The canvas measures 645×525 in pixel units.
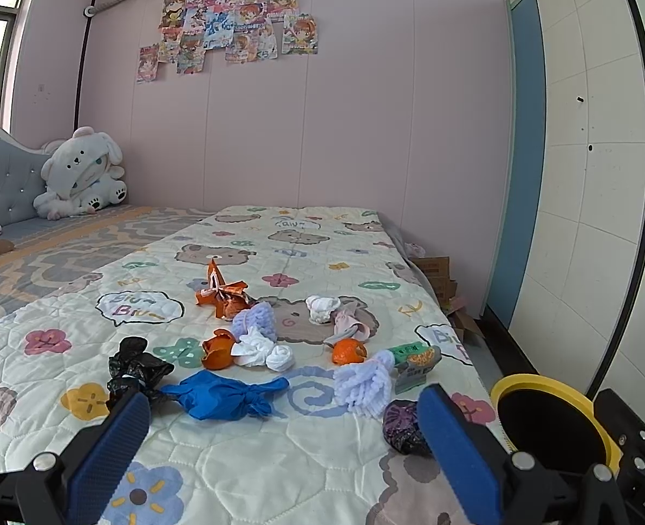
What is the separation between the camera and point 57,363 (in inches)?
12.80

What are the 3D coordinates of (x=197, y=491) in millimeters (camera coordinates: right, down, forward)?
(-96, 182, 206)

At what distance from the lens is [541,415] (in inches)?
18.93

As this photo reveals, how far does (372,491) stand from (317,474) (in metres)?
0.051

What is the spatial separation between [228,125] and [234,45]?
0.539 meters

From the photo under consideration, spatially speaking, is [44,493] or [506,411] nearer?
[44,493]

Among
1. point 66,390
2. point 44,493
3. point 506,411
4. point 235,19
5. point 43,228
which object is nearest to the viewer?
point 44,493

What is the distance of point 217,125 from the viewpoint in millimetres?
1837

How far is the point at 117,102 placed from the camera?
184.4cm

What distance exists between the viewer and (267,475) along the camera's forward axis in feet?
0.779

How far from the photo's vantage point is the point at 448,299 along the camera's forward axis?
1734 millimetres

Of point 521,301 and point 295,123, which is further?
point 295,123

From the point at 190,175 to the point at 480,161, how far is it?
1.748 metres

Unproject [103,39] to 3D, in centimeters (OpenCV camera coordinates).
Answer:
(-156.3, -178.5, 169.9)

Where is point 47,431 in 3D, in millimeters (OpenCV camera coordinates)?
(-274, 165, 216)

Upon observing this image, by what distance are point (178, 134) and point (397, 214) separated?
143.5 cm

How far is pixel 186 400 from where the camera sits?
0.956 ft

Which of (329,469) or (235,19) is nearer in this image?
(329,469)

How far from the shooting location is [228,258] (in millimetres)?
918

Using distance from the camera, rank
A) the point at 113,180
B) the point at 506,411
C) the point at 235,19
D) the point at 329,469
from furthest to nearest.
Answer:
the point at 113,180
the point at 235,19
the point at 506,411
the point at 329,469

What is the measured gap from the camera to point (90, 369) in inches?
13.21

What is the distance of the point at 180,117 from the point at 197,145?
241mm

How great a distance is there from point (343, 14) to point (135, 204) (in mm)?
1837
